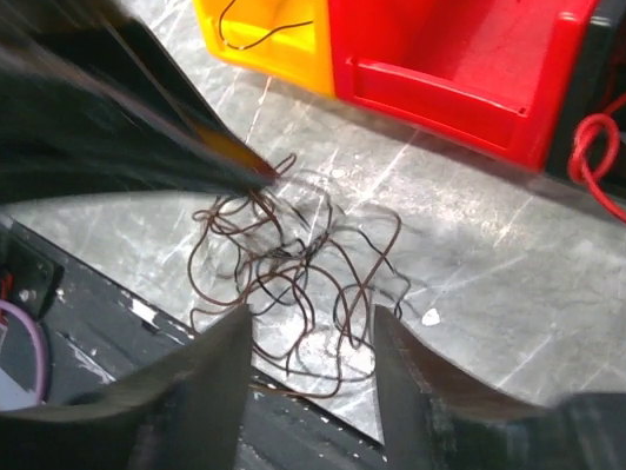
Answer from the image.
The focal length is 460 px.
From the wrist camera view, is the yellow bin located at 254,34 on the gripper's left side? yes
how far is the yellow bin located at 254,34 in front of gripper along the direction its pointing 20.5 centimetres
